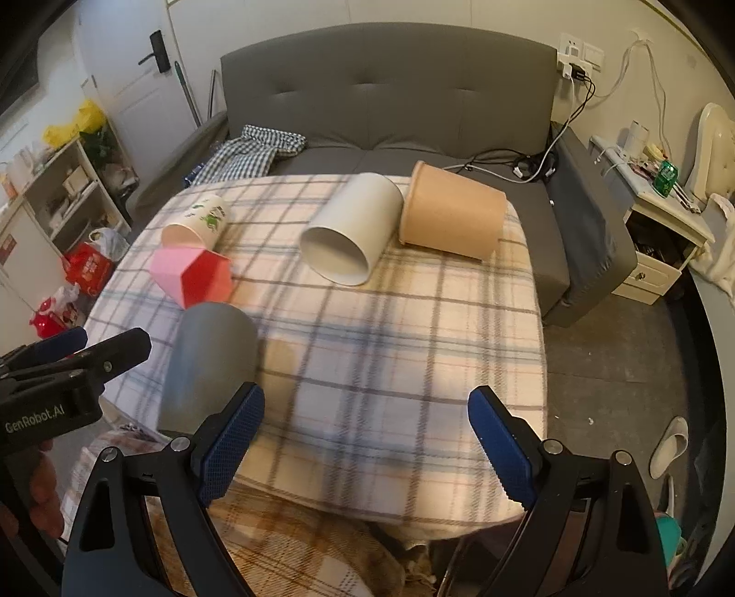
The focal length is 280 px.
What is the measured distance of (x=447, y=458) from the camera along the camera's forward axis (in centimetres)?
17.5

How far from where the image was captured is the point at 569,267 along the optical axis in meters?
0.522

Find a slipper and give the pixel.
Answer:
[668,445]

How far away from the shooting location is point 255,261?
29.4 centimetres

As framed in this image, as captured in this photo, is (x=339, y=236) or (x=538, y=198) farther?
(x=538, y=198)

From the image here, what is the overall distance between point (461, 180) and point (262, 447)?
0.919ft

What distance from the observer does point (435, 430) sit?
0.188 meters

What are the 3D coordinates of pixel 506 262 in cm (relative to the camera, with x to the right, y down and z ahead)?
(14.4, -4.8, 26.9)

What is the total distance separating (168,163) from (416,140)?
0.841 m

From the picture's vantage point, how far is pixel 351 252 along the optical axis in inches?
11.10

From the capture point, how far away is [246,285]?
276 millimetres

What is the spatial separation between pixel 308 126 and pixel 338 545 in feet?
3.438

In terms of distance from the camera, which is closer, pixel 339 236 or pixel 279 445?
pixel 279 445

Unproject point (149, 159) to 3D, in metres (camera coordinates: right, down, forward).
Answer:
(-1.385, -0.950, 1.210)

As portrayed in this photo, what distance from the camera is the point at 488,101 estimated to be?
1.989 feet

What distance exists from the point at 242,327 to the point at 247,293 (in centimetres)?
8.5

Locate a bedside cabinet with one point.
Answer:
(661, 239)

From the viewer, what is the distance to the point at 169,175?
710 millimetres

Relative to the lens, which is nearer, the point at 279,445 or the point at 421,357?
the point at 279,445
